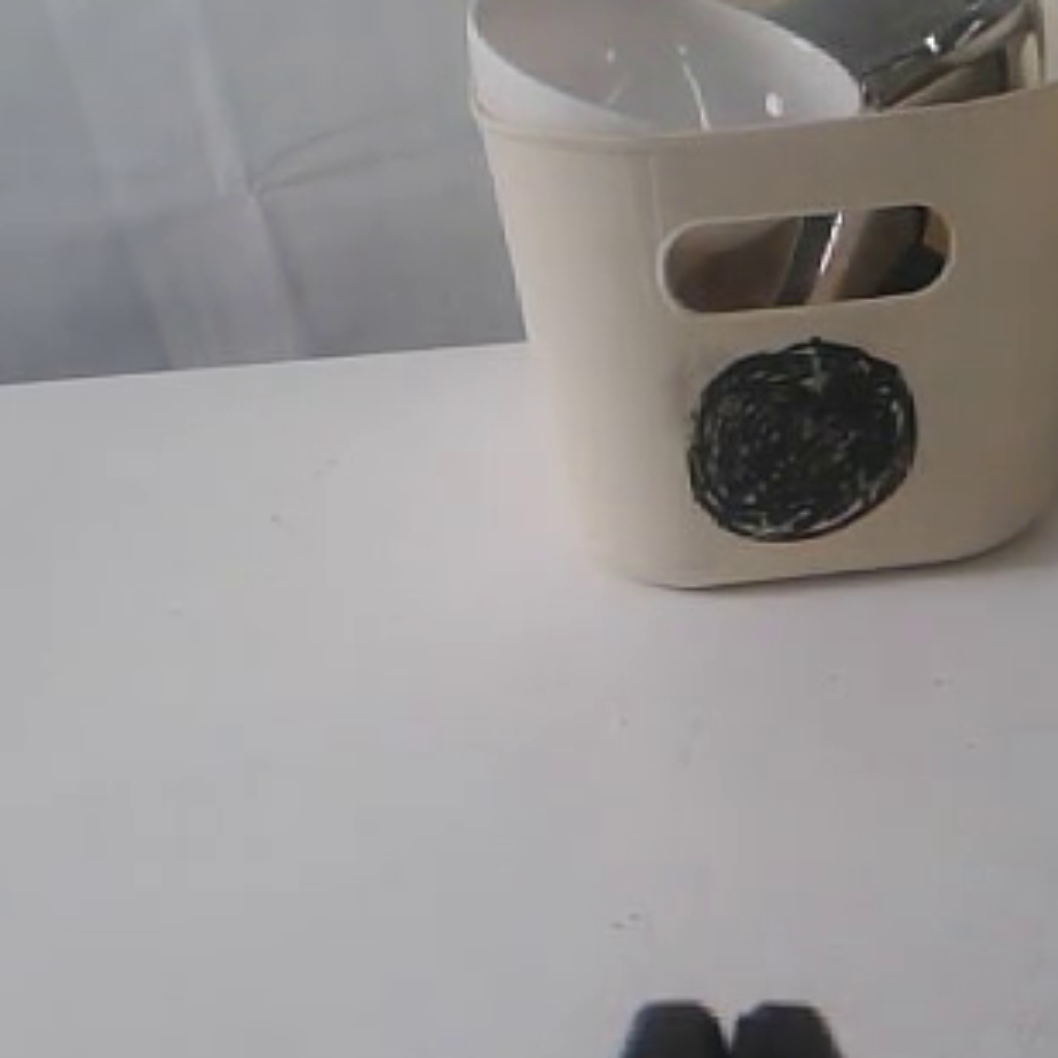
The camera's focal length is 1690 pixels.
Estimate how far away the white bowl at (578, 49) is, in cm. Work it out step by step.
Real size: about 11.7 cm
Edges: (472, 53), (826, 53)
Size in the image = 826 - 472 = 354 px
Distance from the camera = focal length * real size / size in the image = 1690 * 11.7 / 354 = 55.9 cm
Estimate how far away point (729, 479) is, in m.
0.541
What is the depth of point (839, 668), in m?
0.528
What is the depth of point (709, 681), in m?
0.526
